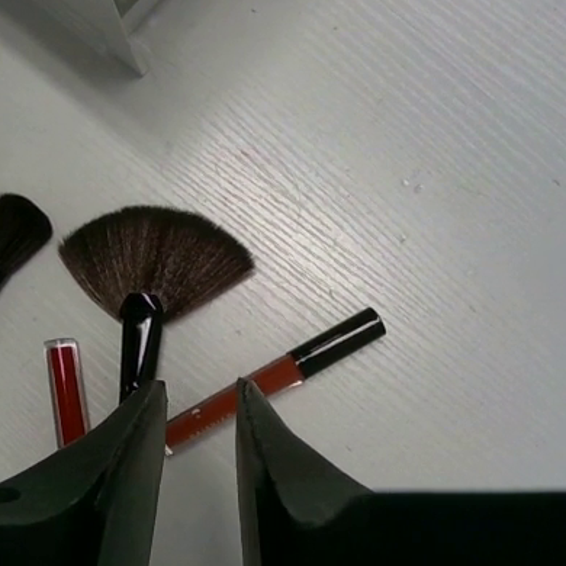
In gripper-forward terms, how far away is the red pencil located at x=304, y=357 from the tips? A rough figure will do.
6 cm.
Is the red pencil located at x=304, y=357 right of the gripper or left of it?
Right.
